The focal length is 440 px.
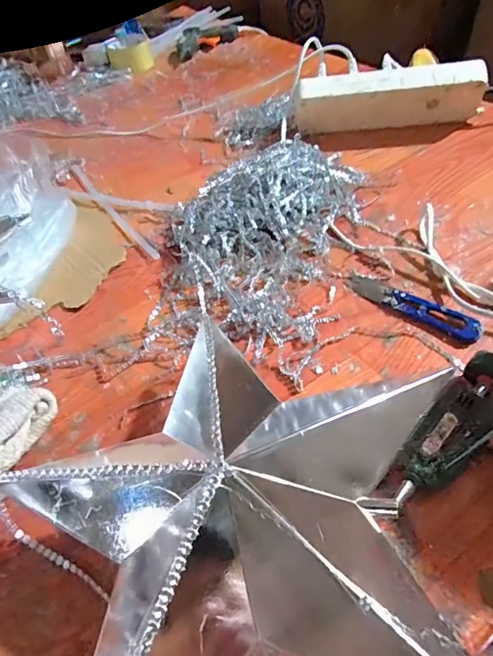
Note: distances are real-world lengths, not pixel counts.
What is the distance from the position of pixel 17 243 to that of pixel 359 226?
13.72 inches

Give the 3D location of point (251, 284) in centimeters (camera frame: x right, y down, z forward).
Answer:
(0.5, -3.9, 40.4)

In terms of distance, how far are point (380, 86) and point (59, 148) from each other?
0.467 m

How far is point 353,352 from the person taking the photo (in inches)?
13.96

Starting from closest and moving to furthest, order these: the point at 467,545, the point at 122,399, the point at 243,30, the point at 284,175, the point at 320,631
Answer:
the point at 320,631 → the point at 467,545 → the point at 122,399 → the point at 284,175 → the point at 243,30

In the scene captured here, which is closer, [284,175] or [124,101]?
[284,175]

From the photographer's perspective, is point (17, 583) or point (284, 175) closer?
point (17, 583)

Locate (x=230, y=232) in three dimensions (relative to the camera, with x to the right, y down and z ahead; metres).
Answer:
(-0.016, -0.096, 0.447)

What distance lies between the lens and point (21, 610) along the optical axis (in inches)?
10.37

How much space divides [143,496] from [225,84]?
0.767 metres

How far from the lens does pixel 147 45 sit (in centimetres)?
90.6

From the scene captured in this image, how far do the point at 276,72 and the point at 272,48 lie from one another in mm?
124

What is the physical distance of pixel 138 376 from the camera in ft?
1.211

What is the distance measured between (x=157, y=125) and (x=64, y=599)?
0.653 meters

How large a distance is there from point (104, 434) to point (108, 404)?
2.9 centimetres

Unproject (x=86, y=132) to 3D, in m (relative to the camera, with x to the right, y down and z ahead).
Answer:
(-0.256, -0.312, 0.709)

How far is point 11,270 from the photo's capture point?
430mm

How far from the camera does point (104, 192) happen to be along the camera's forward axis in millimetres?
584

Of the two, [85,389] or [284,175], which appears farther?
[284,175]

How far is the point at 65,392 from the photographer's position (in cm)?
36.7

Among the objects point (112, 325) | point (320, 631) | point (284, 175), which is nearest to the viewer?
point (320, 631)

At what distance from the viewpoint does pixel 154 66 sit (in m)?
0.873

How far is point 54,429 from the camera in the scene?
34.4cm
